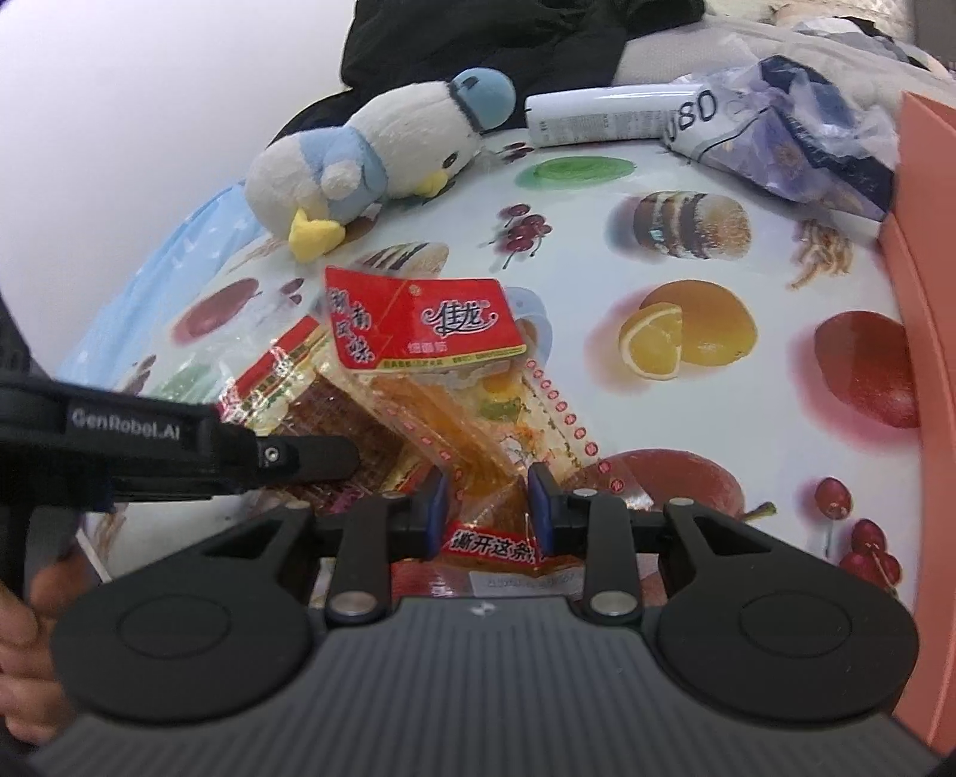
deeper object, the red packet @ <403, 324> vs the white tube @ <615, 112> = The white tube
